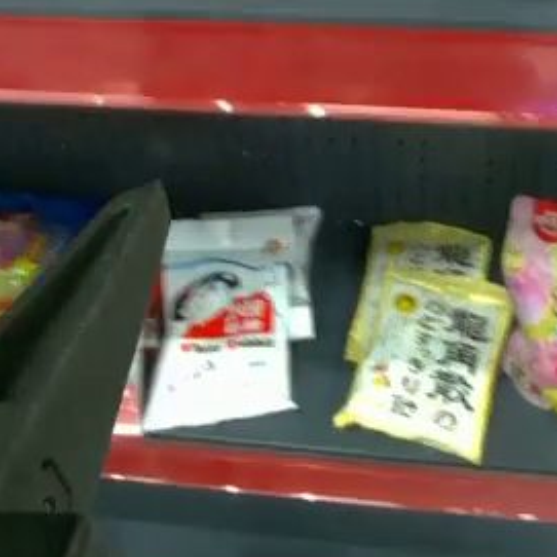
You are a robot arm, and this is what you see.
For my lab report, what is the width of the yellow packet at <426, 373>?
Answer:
roughly 12.3 cm
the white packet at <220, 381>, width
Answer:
roughly 12.0 cm
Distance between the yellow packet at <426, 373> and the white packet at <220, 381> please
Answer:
roughly 19.5 cm
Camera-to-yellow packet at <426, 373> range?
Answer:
roughly 64.6 cm
